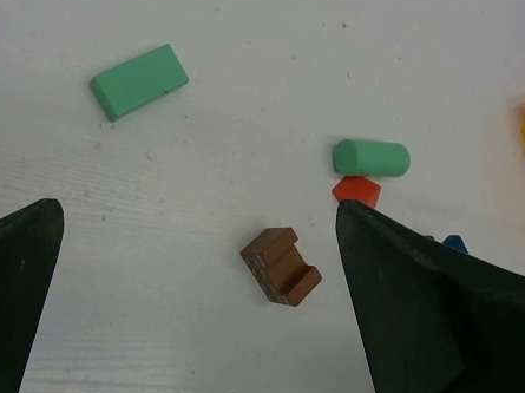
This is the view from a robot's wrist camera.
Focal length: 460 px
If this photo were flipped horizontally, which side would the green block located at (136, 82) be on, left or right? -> right
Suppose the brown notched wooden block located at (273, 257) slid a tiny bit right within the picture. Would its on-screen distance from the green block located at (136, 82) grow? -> yes
